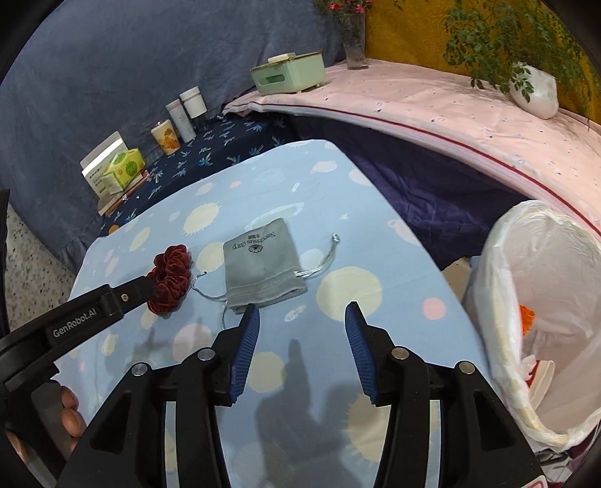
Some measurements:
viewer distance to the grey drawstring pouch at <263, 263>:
22.3 centimetres.
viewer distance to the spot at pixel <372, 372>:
7.1 centimetres.
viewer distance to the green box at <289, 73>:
48.1 centimetres.
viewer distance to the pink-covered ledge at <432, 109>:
30.1 centimetres.
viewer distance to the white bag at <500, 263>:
13.2 centimetres.
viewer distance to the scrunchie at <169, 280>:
22.1 centimetres.
